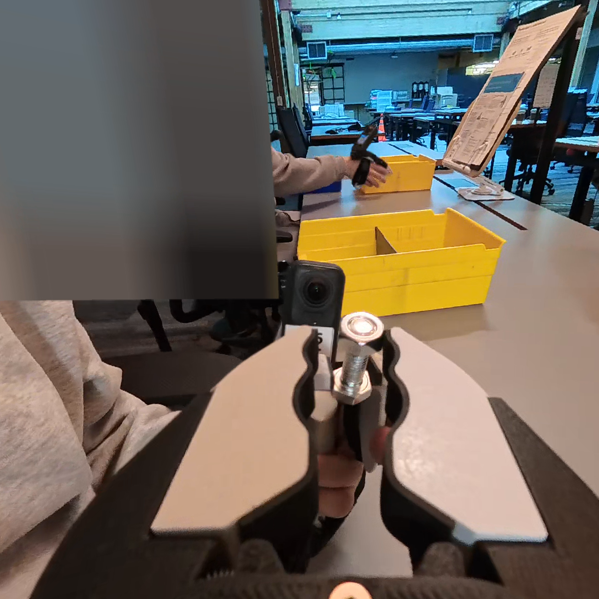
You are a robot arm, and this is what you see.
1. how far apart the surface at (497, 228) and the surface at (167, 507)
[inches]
My estimate is 41.1in.
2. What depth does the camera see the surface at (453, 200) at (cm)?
125.5cm.
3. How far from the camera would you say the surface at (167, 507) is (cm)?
Roughly 6.6cm from the viewpoint.
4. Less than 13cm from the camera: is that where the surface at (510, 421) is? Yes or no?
yes
